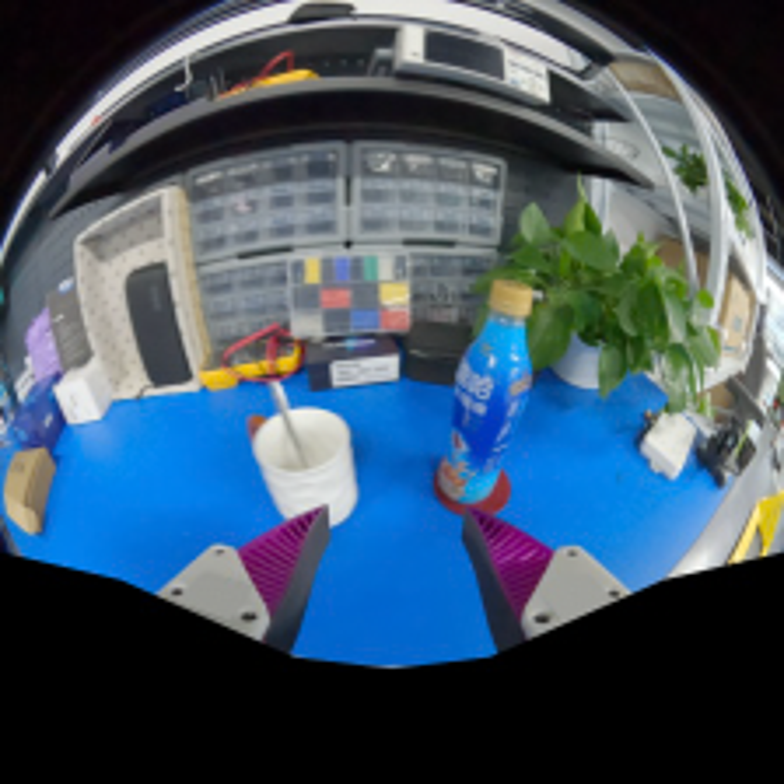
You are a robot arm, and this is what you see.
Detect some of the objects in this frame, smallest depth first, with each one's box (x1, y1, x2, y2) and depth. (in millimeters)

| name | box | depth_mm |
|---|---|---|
| blue bottle | [438, 280, 532, 504] | 200 |
| white mug | [248, 406, 357, 525] | 234 |
| red coaster | [434, 469, 511, 514] | 309 |
| black small box | [304, 336, 399, 392] | 442 |
| black small box | [402, 322, 472, 385] | 443 |

